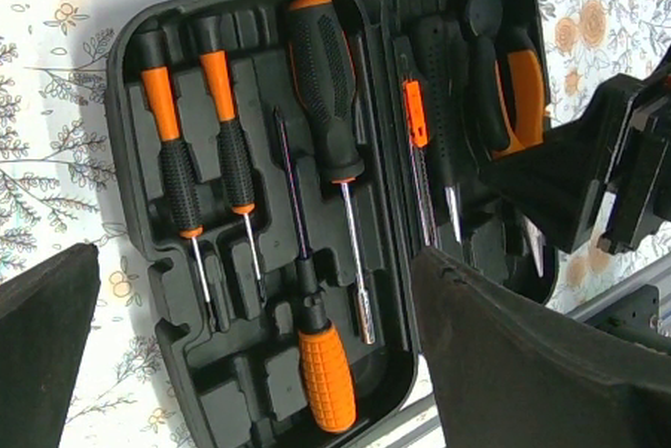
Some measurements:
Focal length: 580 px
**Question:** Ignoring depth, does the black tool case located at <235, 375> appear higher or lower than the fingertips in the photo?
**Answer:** lower

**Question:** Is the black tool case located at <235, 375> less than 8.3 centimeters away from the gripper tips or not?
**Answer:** no

